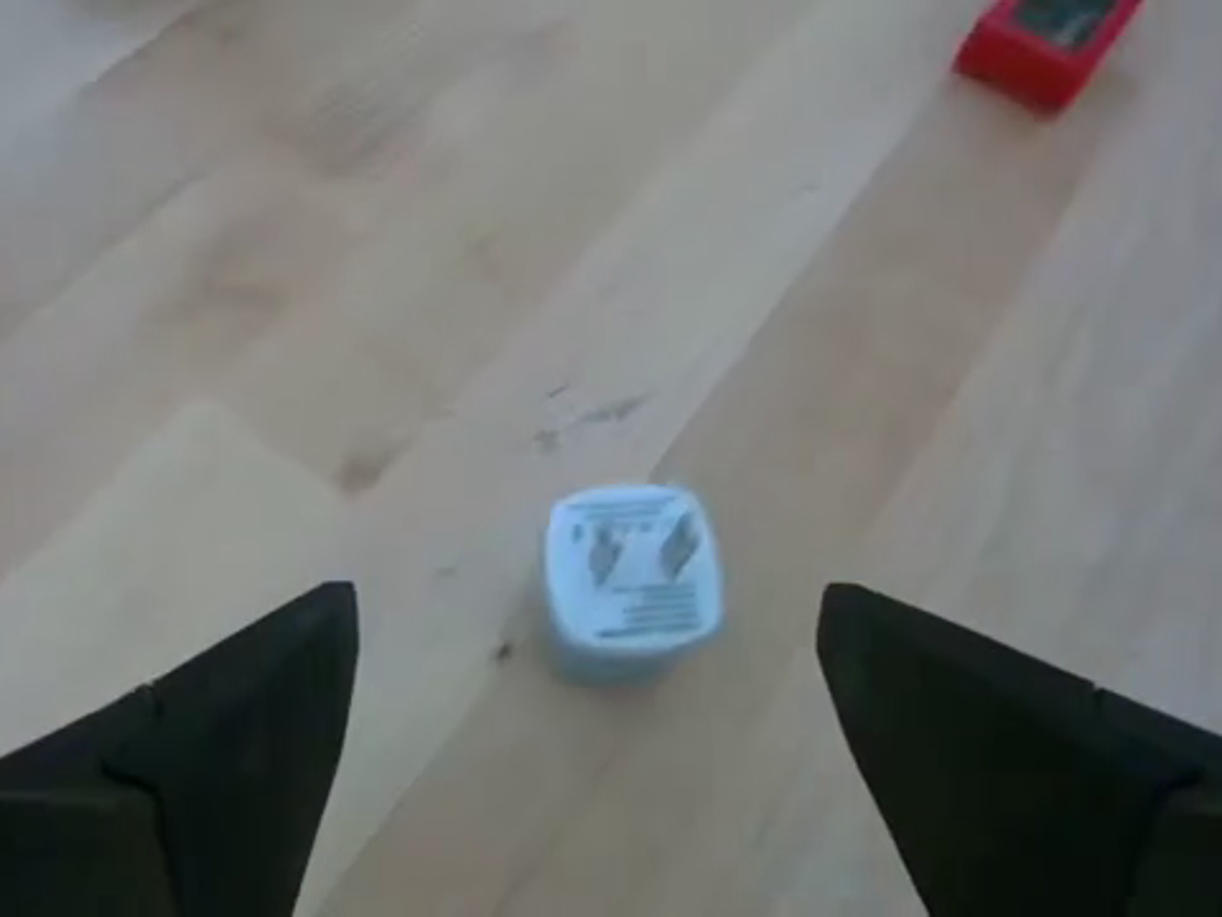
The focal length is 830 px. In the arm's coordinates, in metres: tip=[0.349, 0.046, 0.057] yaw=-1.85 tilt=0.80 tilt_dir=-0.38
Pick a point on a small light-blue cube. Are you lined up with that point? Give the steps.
Small light-blue cube: pixel (630, 584)
Going straight down, the gripper lands at: (531, 696)
Error right in the image ≈ 0.013 m
Error up in the image ≈ 0.012 m
Image right, in the arm's axes = (cos(yaw), sin(yaw)) = (cos(-1.85), sin(-1.85)) = (-0.276, -0.961)
Image up, in the arm's axes = (-sin(yaw), cos(yaw)) = (0.961, -0.276)
Move = error right × image right + error up × image up = 0.013 × (-0.276, -0.961) + 0.012 × (0.961, -0.276) = (0.008, -0.016) m
Target = tip + move = (0.349, 0.046) + (0.008, -0.016) = (0.357, 0.030) m
Distance to move = √(0.008² + (-0.016)²) = 0.018 m
Lined up (within 0.02 m)? 0.018 < 0.02, so yes
